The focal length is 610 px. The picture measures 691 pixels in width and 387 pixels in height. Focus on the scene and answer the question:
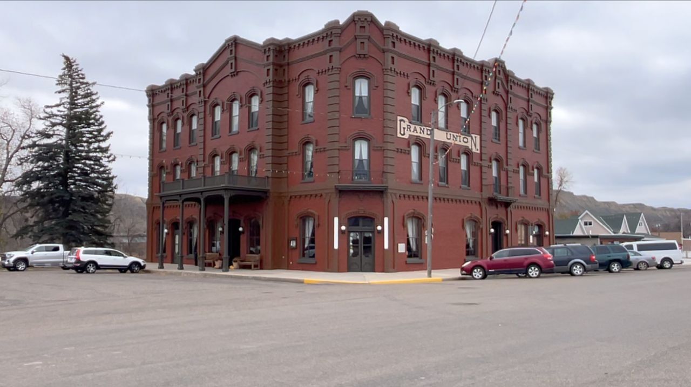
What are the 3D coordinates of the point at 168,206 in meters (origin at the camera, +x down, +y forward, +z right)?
(0.92, 41.28, -12.04)

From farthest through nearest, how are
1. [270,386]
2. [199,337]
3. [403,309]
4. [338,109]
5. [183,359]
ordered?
[338,109], [403,309], [199,337], [183,359], [270,386]

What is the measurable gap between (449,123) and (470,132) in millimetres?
2082

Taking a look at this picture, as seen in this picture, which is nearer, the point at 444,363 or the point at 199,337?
the point at 444,363

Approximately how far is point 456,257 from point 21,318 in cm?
2443

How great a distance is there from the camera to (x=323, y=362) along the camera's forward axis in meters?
8.27

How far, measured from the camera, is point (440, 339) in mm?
10023

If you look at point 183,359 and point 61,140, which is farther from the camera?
point 61,140

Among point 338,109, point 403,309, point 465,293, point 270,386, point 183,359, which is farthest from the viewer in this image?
point 338,109

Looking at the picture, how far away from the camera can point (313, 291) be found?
2050 cm

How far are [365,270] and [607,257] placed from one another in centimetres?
1256

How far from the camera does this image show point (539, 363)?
811 centimetres

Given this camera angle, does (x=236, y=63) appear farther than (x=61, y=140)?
No

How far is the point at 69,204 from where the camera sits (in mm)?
41719

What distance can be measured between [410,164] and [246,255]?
32.7 feet

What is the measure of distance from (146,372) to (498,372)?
4.45 m

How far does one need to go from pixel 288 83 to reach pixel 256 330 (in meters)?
23.0

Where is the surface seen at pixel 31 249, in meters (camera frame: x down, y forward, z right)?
(3.23, 34.84, -18.04)

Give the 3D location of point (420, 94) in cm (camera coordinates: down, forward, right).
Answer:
(-534, 3275, 407)

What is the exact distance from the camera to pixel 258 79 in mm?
33594

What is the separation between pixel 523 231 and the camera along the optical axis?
40.6 meters

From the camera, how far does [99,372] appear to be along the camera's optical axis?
25.5ft

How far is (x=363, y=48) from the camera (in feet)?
99.3
